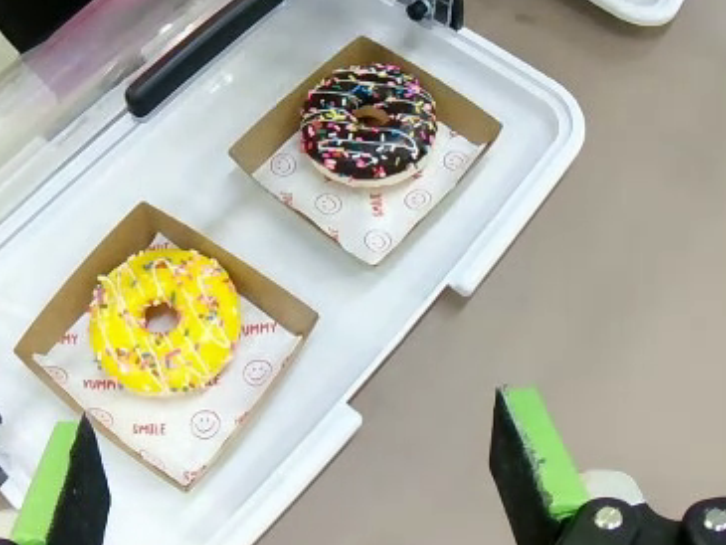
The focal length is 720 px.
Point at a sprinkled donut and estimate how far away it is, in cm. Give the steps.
Pixel: (366, 128)
Edge pixels: (301, 124), (436, 124)
Span in the image = 436 - 301 = 135 px
Physical span ≈ 9.1 cm
Distance = focal length · physical span / span in the image = 720 · 9.1 / 135 = 48.5 cm
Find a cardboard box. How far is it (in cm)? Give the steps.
Pixel: (146, 223)
Edge pixels: (73, 273), (255, 406)
Span in the image = √((255 - 73)² + (406 - 273)²) = 225 px
Physical span ≈ 14.1 cm
Distance = focal length · physical span / span in the image = 720 · 14.1 / 225 = 45.1 cm
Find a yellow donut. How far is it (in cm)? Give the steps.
Pixel: (154, 363)
Edge pixels: (90, 323), (239, 323)
Span in the image = 239 - 90 = 149 px
Physical span ≈ 9.1 cm
Distance = focal length · physical span / span in the image = 720 · 9.1 / 149 = 44.0 cm
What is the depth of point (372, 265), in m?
0.443
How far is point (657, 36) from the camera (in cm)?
55.2
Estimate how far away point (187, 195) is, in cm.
49.8
